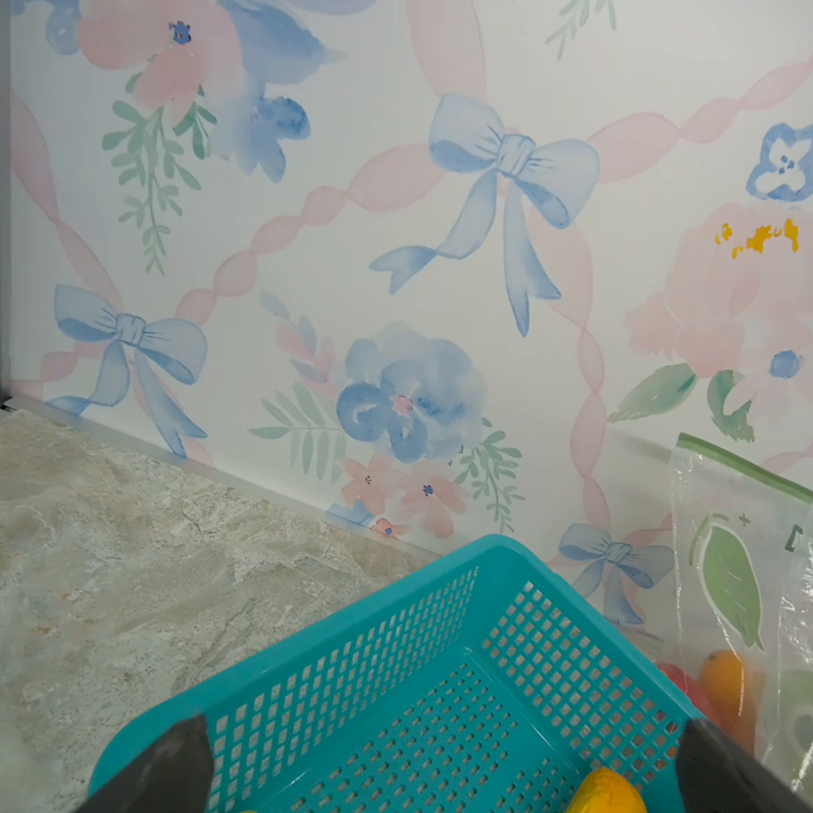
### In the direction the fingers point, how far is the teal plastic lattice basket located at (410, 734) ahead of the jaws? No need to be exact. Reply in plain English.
Roughly 194 millimeters ahead of the tips.

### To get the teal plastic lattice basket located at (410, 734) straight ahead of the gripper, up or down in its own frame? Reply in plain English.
Move down.

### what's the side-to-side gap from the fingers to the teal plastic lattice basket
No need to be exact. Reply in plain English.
Estimate: 28 millimeters to the left.

